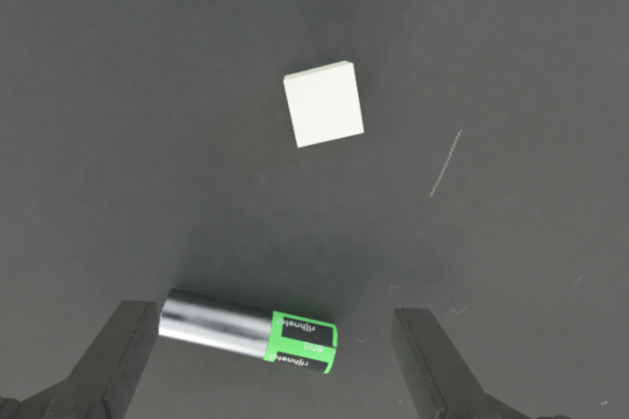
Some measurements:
Q1. If the gripper moves 2 in in the direction it points, is it still short of the battery at (x=248, y=330), or not? True or false?
A1. False.

Q2. With 0.3 in more along my pointing direction, would I still be short of the cube at (x=324, y=103)? True or false?
A2. True.

Q3. Distance, please: fingertips to point (x=532, y=402). Roughly is fine.
A3. 5 in.

Q4. What's the lateral misalignment of point (x=517, y=34) relative to the jaws? Roughly is fine.
A4. Right by 3 in.

